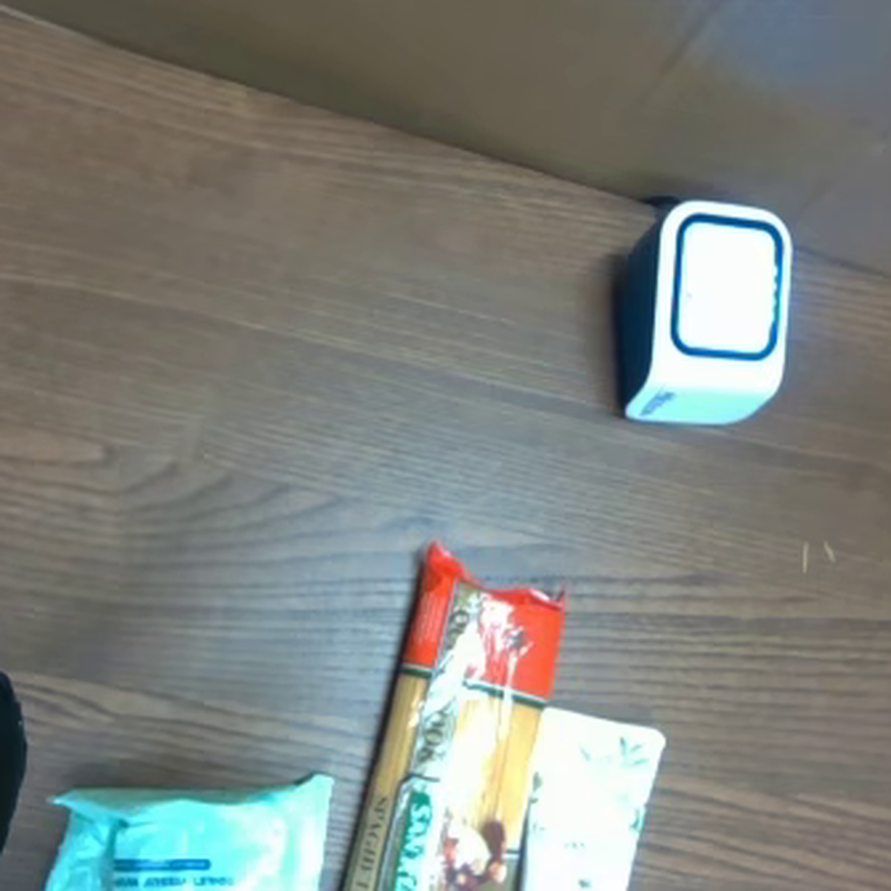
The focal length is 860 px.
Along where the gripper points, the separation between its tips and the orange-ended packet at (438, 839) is 0.221 m.
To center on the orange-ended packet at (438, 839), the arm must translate left.
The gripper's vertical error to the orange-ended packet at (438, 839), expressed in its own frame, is 0.305 m down.
